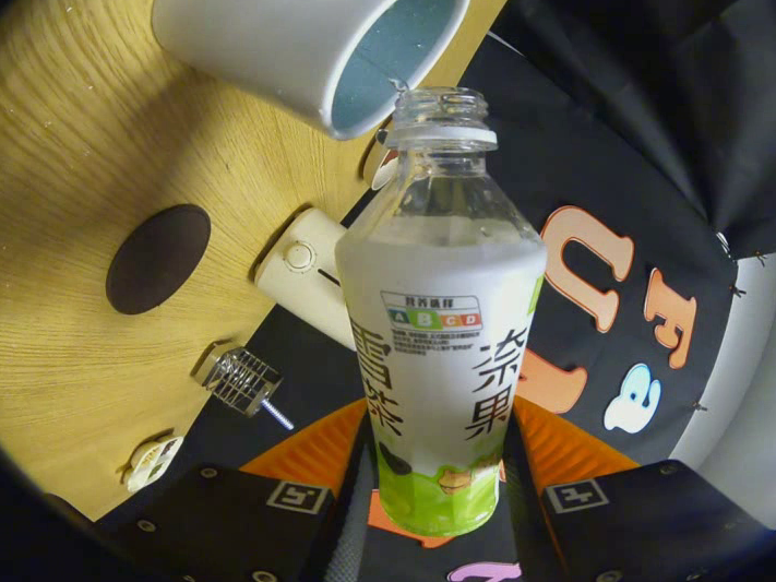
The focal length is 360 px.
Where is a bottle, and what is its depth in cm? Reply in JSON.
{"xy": [439, 249], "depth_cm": 7.6}
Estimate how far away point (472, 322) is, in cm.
8.0
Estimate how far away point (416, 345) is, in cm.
8.3
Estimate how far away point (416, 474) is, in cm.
10.1
